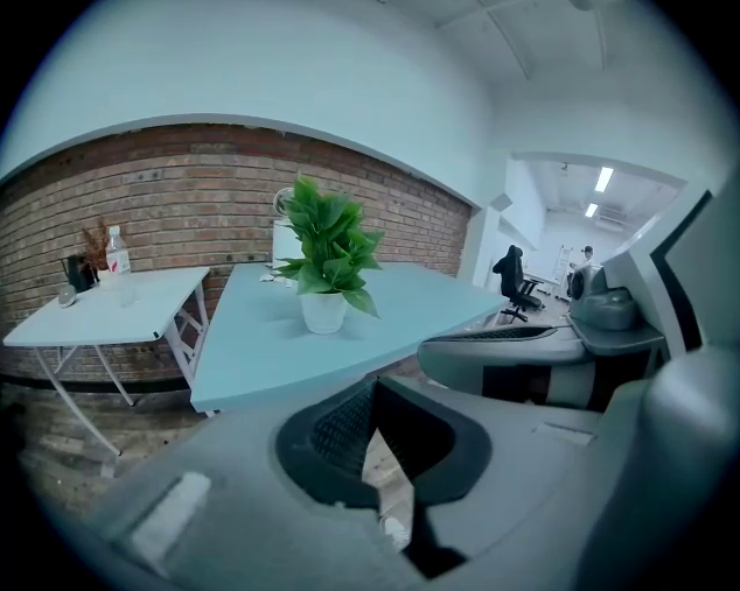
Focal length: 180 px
How long would a straight line from point (502,184) to the plant at (326,247) be? 200.2 cm
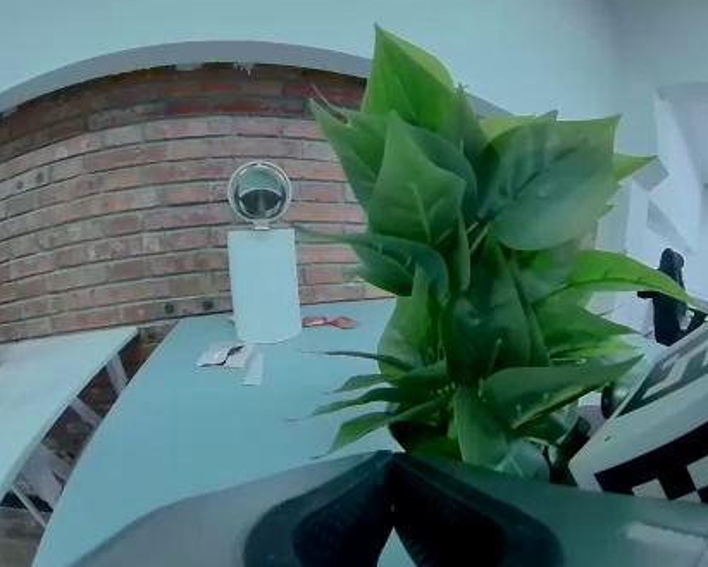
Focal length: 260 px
How long would a straight line from point (223,338) to point (421,481) be? 52.4 cm
